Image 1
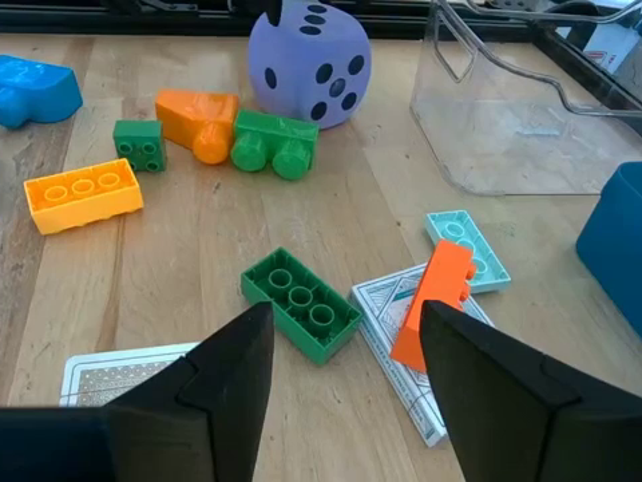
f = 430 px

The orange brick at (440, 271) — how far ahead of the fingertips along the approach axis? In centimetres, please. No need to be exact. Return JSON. {"result_cm": 11}
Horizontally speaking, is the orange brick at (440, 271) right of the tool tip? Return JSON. {"result": true}
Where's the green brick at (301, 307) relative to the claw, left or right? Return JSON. {"result": "left"}
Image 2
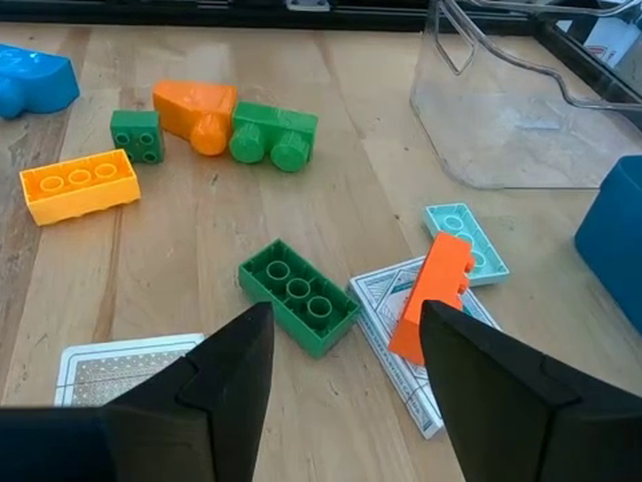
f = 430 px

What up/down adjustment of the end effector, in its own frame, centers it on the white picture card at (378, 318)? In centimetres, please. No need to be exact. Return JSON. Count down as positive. {"down_cm": 6}
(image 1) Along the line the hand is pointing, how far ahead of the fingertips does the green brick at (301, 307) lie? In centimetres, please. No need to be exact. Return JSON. {"result_cm": 11}
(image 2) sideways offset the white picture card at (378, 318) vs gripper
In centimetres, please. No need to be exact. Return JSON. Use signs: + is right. {"right_cm": 3}
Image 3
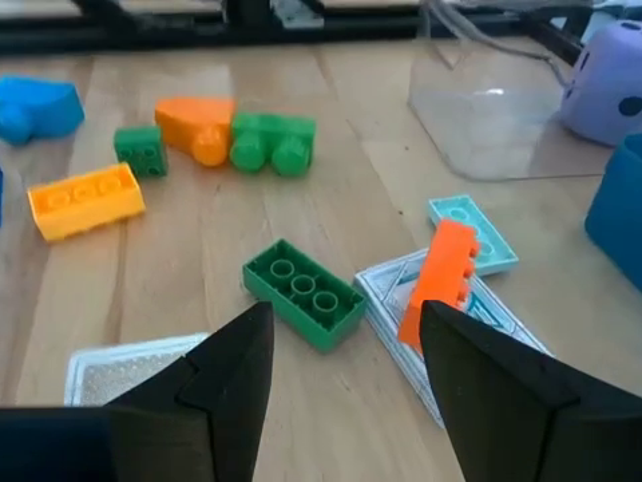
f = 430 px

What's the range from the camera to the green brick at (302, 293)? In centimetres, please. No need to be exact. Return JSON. {"result_cm": 23}
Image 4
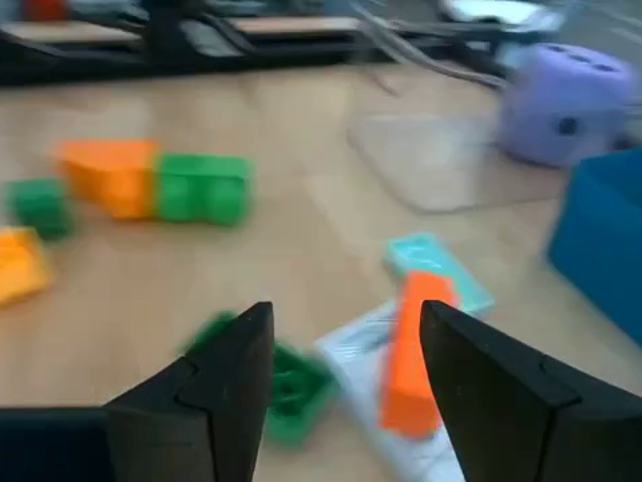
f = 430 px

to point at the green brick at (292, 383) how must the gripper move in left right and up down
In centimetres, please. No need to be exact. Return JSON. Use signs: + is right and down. {"right_cm": -2, "down_cm": 7}
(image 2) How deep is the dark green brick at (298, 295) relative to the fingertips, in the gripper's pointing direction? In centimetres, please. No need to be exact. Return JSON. {"result_cm": 12}
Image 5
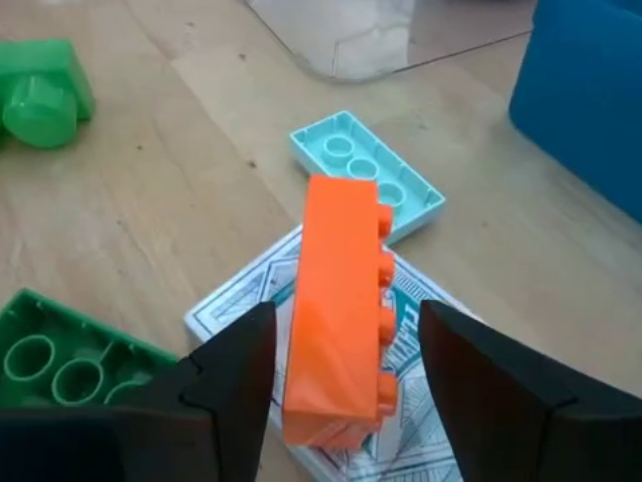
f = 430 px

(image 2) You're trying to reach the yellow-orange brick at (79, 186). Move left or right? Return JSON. {"result": "left"}
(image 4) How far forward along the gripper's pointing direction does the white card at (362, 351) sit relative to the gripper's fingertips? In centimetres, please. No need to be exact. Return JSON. {"result_cm": 8}
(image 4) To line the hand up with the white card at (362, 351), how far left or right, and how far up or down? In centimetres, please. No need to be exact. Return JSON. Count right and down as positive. {"right_cm": 2, "down_cm": 6}
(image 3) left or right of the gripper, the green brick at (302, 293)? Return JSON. {"result": "left"}
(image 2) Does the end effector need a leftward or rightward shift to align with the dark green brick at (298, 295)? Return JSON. {"result": "left"}
